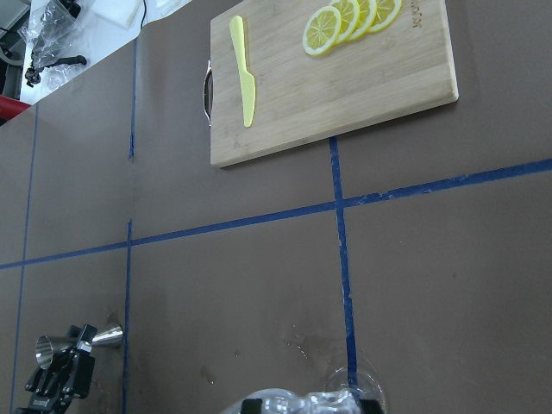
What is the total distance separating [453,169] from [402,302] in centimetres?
14.2

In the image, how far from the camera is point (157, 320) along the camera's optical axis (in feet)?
2.02

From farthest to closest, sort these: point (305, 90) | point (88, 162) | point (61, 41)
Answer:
1. point (61, 41)
2. point (88, 162)
3. point (305, 90)

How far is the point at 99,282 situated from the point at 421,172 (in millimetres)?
590

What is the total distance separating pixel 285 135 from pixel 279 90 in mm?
64

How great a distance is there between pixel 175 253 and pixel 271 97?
276 millimetres

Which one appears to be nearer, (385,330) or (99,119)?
(385,330)

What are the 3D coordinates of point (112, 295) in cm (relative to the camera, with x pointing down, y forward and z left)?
(15.6, 69.2, 28.5)

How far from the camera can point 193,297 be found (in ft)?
1.89

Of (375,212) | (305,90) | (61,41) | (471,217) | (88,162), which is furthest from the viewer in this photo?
(61,41)

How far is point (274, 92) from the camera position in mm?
522

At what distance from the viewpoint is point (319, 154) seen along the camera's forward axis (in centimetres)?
48.7

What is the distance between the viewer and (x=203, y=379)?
1.777 feet

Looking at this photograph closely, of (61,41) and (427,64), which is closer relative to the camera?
(427,64)

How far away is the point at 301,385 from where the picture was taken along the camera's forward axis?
0.46 meters

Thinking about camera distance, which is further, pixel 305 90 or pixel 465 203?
pixel 305 90

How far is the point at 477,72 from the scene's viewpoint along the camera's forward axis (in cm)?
39.3

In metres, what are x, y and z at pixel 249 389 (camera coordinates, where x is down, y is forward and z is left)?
(0.228, 0.495, 0.034)

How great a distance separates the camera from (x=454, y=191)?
38.9 cm

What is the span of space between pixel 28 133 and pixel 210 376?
32.32 inches

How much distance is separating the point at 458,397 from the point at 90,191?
712 millimetres

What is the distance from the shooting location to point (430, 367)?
0.38m

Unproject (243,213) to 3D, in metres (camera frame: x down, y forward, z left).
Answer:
(0.011, 0.544, 0.046)
